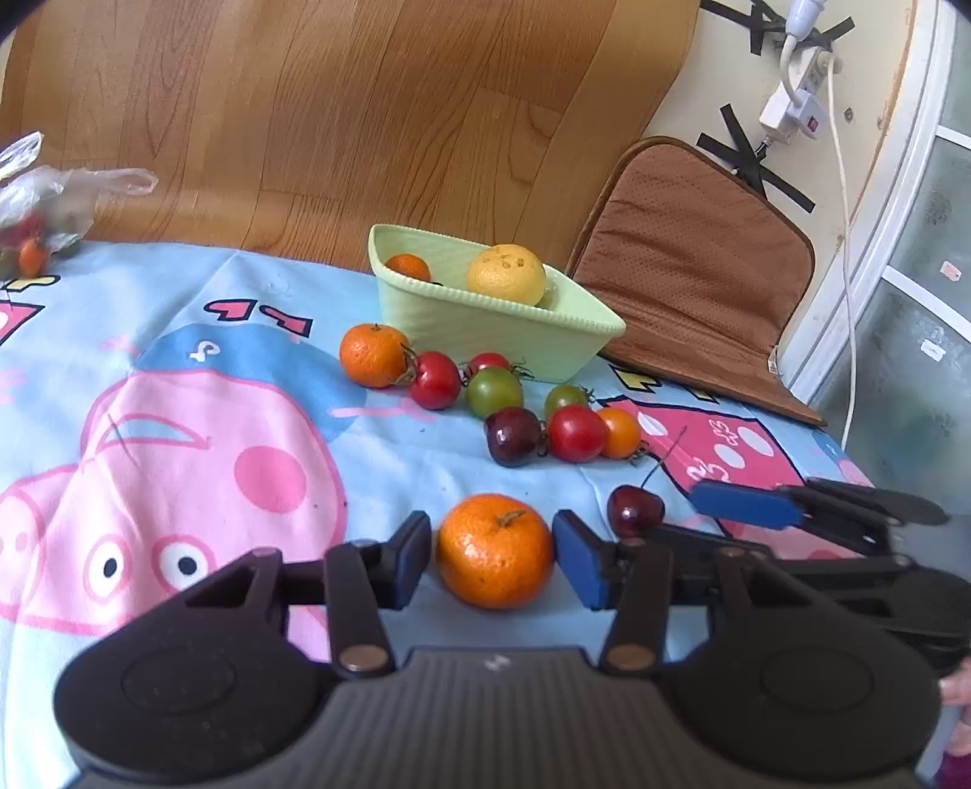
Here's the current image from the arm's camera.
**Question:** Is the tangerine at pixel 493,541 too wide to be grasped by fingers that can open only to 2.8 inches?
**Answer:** no

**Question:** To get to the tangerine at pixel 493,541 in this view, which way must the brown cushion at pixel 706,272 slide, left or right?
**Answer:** left

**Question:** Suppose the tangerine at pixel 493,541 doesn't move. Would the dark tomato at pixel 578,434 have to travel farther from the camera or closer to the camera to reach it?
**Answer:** closer

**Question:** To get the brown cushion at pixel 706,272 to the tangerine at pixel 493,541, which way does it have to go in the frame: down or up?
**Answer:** down

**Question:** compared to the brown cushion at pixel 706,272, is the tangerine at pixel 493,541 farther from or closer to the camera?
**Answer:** closer

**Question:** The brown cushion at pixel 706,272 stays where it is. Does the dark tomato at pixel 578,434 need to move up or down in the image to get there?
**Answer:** up

